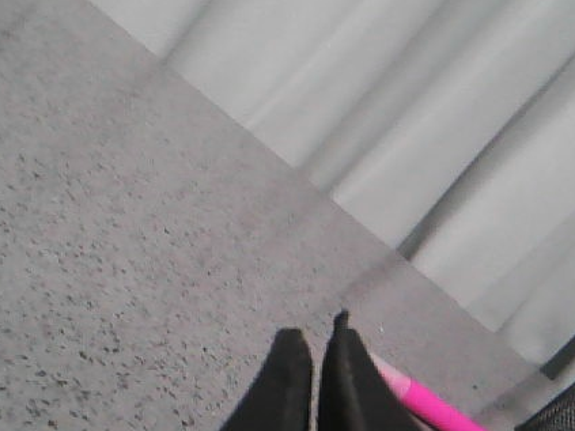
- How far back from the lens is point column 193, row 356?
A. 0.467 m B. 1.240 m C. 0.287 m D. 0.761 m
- C
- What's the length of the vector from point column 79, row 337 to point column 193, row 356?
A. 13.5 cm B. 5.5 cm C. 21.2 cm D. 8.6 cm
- B
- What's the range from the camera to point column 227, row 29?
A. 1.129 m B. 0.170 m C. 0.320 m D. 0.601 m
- D
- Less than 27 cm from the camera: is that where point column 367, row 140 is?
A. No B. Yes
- A
